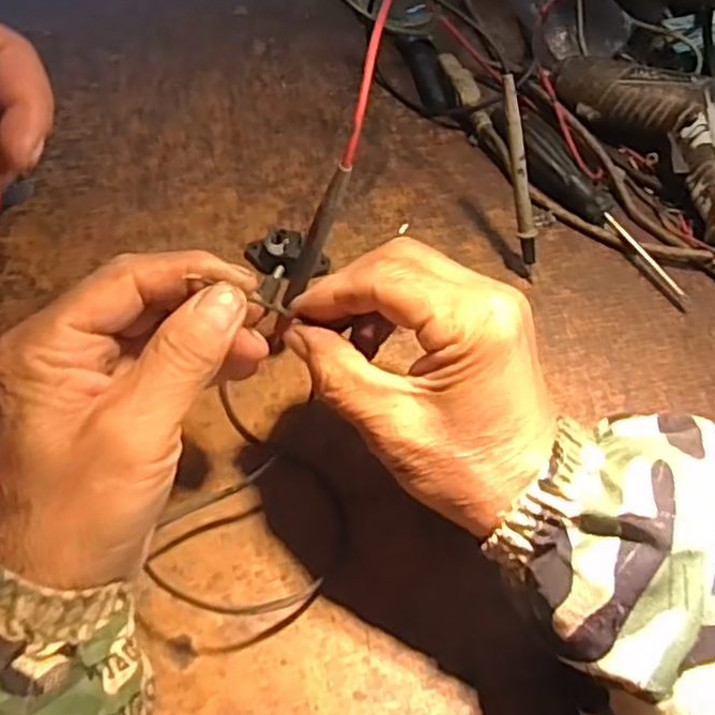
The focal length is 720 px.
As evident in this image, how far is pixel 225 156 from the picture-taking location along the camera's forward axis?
44.6cm

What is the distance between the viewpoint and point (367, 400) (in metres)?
0.280

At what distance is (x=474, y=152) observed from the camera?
1.494 feet

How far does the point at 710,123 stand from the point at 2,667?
43.5 centimetres

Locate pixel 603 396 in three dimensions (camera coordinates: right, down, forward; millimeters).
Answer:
(136, 21, 392)

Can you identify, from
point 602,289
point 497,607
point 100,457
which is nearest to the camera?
point 100,457

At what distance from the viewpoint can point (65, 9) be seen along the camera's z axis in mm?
493

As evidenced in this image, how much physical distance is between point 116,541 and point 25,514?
28mm

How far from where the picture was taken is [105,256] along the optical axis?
0.414 meters

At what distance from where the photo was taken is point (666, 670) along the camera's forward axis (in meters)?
0.256

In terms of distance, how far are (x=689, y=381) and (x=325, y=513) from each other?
0.214 meters

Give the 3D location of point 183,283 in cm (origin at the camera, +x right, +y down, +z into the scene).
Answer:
(-6.3, -2.9, 27.6)

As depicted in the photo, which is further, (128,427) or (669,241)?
(669,241)

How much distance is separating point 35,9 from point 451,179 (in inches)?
12.21

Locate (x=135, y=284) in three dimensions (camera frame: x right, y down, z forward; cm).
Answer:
(-7.9, -2.8, 27.0)

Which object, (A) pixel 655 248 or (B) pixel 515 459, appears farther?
(A) pixel 655 248

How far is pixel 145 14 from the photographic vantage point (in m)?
0.494

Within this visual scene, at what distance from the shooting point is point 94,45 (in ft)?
1.572

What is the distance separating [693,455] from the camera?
0.869 ft

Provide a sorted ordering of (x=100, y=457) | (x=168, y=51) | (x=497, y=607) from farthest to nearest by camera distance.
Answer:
(x=168, y=51) > (x=497, y=607) > (x=100, y=457)

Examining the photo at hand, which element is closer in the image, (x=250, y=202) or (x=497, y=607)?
(x=497, y=607)

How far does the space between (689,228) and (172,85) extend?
1.156ft

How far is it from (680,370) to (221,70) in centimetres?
35.2
